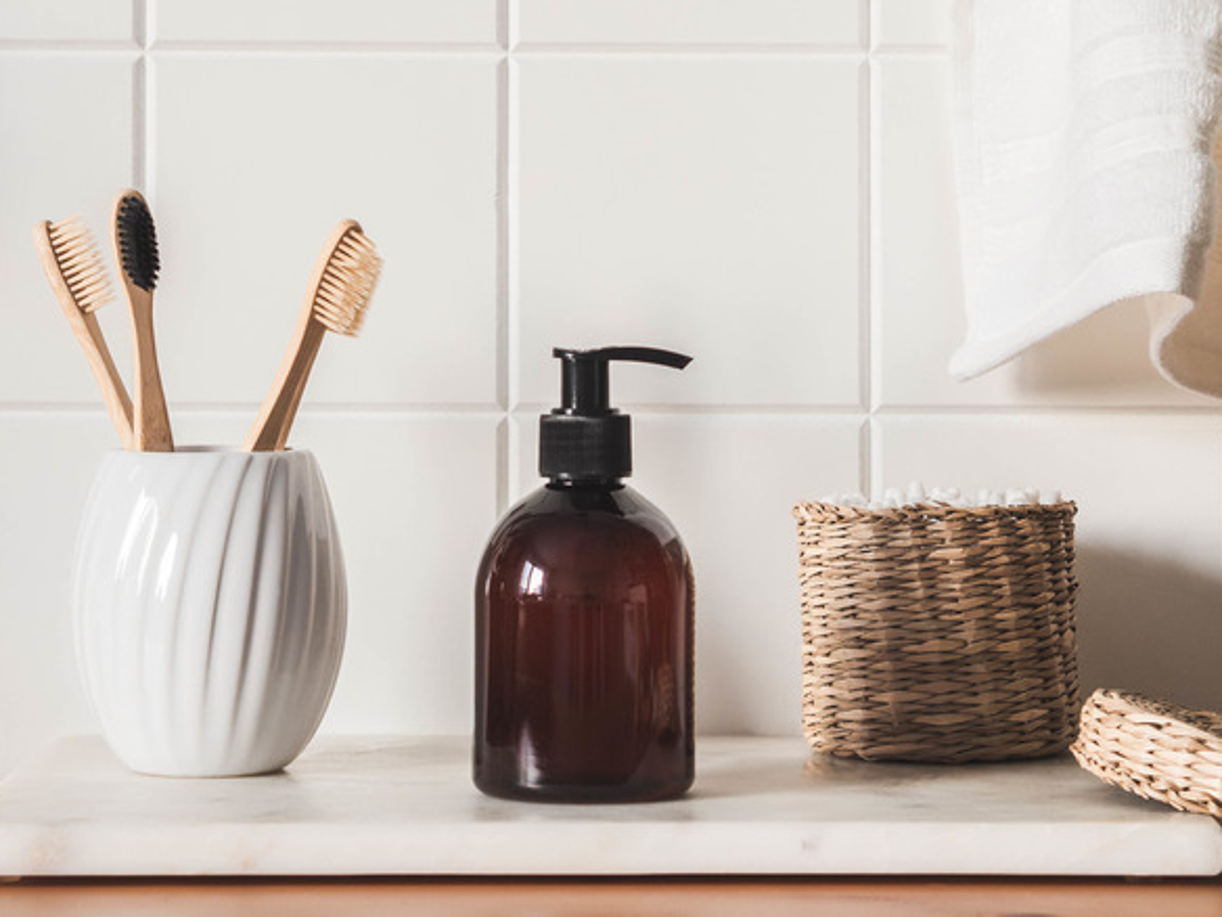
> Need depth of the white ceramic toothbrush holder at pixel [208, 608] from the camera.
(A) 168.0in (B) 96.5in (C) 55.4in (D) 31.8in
(D) 31.8in
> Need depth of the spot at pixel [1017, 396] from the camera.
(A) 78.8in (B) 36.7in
(B) 36.7in
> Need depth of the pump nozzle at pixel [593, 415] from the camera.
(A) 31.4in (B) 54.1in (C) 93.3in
(A) 31.4in
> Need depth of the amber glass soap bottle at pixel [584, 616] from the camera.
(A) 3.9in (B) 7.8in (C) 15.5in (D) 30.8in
(D) 30.8in
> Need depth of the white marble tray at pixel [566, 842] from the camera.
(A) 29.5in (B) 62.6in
(A) 29.5in
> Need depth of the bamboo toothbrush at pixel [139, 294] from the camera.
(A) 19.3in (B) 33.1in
(B) 33.1in
